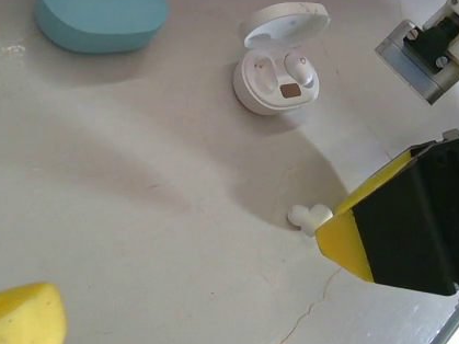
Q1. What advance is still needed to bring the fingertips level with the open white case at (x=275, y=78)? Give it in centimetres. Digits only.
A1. 17.8

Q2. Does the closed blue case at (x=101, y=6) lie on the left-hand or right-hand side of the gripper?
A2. left

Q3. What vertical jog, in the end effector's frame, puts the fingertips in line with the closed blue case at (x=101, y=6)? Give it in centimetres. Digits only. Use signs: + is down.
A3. -4.4

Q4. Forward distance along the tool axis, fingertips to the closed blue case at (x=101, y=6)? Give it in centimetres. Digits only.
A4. 13.3

